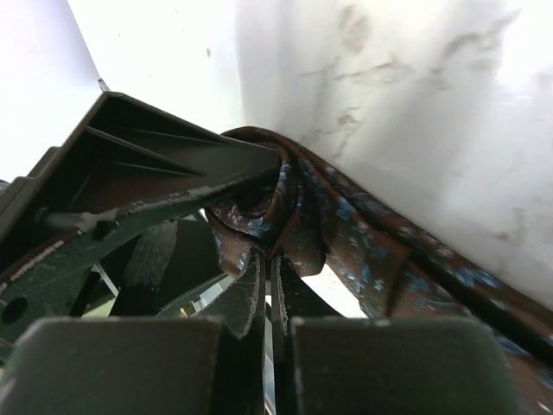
Query: Between the point at (x=549, y=266) and the point at (x=242, y=257), what's the distance? (Unit: mm)
Result: 105
Query: Give me the range from the camera to the point at (x=50, y=188). (Unit: mm)
Result: 113
Query: How far apart are the point at (x=262, y=252) and the point at (x=405, y=256) in real space, point to point? (Unit: mm)
Result: 53
Query: what is distance of the point at (x=549, y=266) to the camera
(Unit: mm)
Result: 82
Query: please estimate depth for the point at (x=47, y=137)
(Unit: mm)
Result: 741
